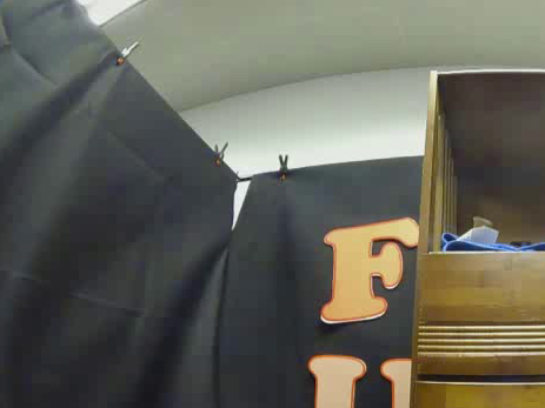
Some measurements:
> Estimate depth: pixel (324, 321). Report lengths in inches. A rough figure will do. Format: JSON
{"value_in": 36}
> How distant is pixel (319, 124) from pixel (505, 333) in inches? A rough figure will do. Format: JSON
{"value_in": 72}
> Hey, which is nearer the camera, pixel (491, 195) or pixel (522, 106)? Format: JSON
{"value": "pixel (522, 106)"}
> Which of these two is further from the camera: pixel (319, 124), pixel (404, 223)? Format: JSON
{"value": "pixel (319, 124)"}
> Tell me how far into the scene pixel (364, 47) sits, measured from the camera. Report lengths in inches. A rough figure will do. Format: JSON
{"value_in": 88}
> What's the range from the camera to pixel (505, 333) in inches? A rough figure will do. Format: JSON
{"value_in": 12}
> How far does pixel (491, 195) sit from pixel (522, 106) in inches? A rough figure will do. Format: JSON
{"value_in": 10}
